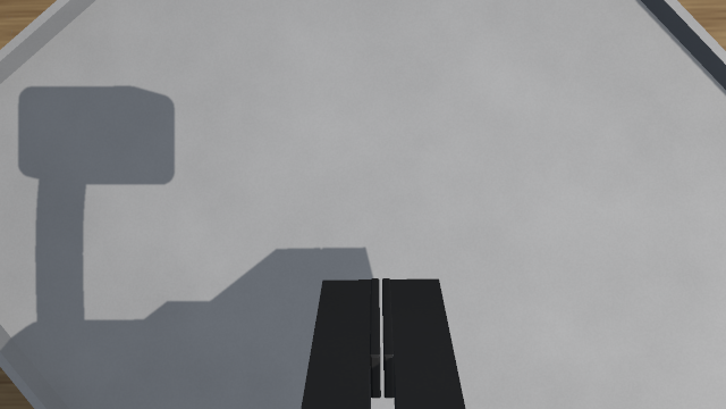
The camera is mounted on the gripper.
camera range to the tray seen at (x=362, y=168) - 18.1 centimetres
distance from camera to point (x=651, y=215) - 17.7 centimetres
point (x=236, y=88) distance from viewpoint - 18.4 centimetres
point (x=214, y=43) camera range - 18.5 centimetres
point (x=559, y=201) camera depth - 17.9 centimetres
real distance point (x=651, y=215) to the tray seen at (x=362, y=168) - 10.6 centimetres
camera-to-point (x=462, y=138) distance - 18.1 centimetres
